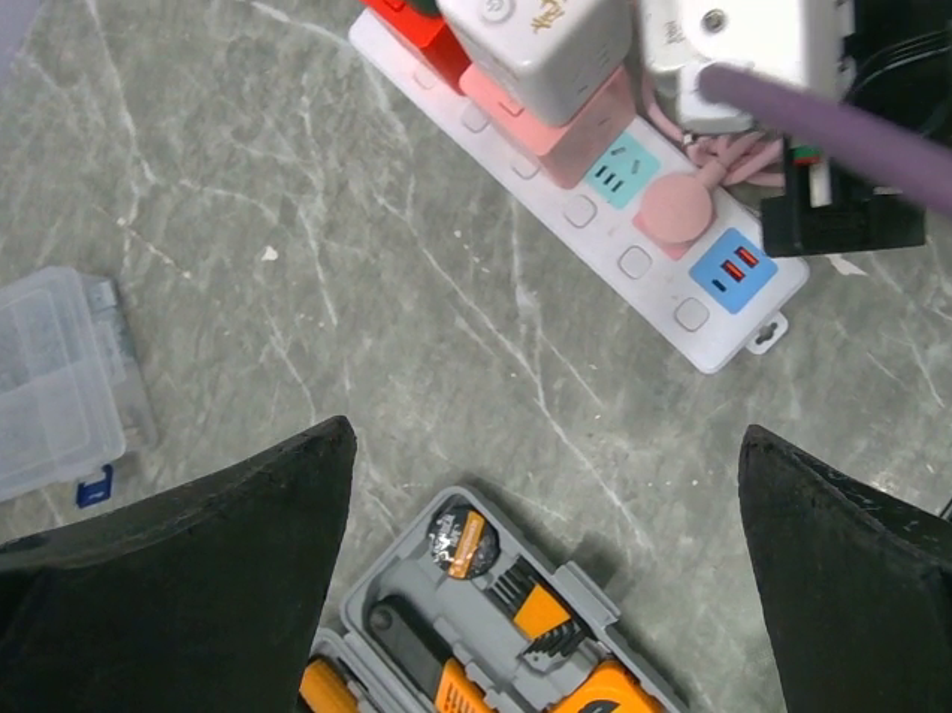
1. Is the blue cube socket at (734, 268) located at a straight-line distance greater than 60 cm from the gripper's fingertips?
No
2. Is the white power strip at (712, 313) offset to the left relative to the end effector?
No
